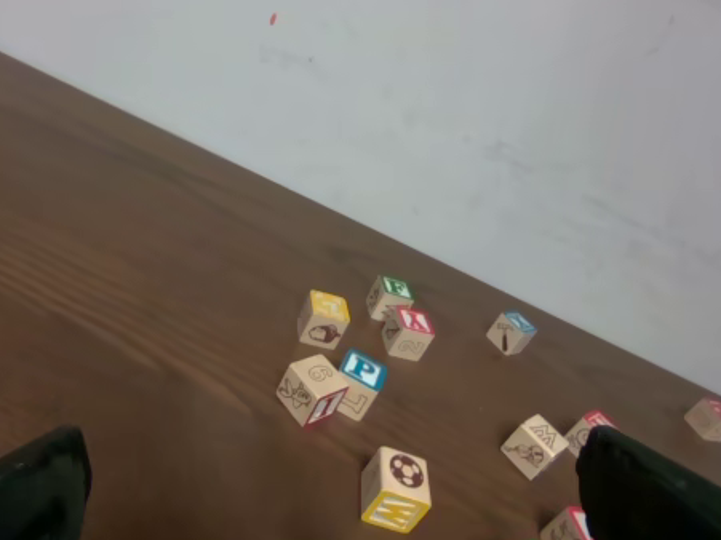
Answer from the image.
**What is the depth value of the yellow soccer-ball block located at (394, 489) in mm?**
280 mm.

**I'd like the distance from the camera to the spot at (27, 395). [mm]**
261 mm.

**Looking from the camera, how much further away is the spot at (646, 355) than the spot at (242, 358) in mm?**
308 mm.

